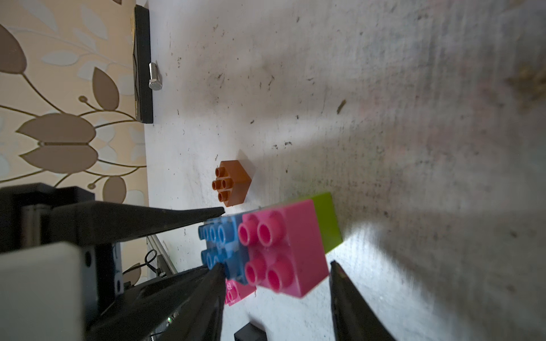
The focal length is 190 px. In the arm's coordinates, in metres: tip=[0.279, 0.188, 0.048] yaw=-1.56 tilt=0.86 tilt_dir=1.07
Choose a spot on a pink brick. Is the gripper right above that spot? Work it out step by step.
Pink brick: at (291, 245)
Going straight down, the gripper lands at: (279, 275)
Error right in the image ≈ 0.016 m
Error up in the image ≈ 0.023 m
Image right, in the arm's axes = (cos(yaw), sin(yaw)) = (cos(-1.56), sin(-1.56)) = (0.011, -1.000)
Image up, in the arm's axes = (-sin(yaw), cos(yaw)) = (1.000, 0.011)
Move = error right × image right + error up × image up = 0.016 × (0.011, -1.000) + 0.023 × (1.000, 0.011) = (0.023, -0.016) m
Target = tip + move = (0.279, 0.188) + (0.023, -0.016) = (0.302, 0.172) m
Length of the move = √(0.023² + (-0.016)²) = 0.028 m
Lined up (within 0.02 m)? 0.028 ≥ 0.02, so no
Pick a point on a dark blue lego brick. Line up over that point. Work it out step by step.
Dark blue lego brick: at (224, 250)
Going straight down, the gripper lands at: (279, 275)
Error right in the image ≈ -0.025 m
Error up in the image ≈ 0.008 m
Image right, in the arm's axes = (cos(yaw), sin(yaw)) = (cos(-1.56), sin(-1.56)) = (0.011, -1.000)
Image up, in the arm's axes = (-sin(yaw), cos(yaw)) = (1.000, 0.011)
Move = error right × image right + error up × image up = -0.025 × (0.011, -1.000) + 0.008 × (1.000, 0.011) = (0.008, 0.025) m
Target = tip + move = (0.279, 0.188) + (0.008, 0.025) = (0.287, 0.213) m
Length of the move = √(0.008² + 0.025²) = 0.026 m
Lined up to begin with (within 0.02 m)? 0.026 ≥ 0.02, so no
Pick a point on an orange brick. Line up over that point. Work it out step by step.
Orange brick: at (232, 182)
Going straight down, the gripper lands at: (279, 275)
Error right in the image ≈ -0.090 m
Error up in the image ≈ 0.029 m
Image right, in the arm's axes = (cos(yaw), sin(yaw)) = (cos(-1.56), sin(-1.56)) = (0.011, -1.000)
Image up, in the arm's axes = (-sin(yaw), cos(yaw)) = (1.000, 0.011)
Move = error right × image right + error up × image up = -0.090 × (0.011, -1.000) + 0.029 × (1.000, 0.011) = (0.028, 0.090) m
Target = tip + move = (0.279, 0.188) + (0.028, 0.090) = (0.307, 0.278) m
Length of the move = √(0.028² + 0.090²) = 0.094 m
Lined up to begin with (within 0.02 m)? 0.094 ≥ 0.02, so no
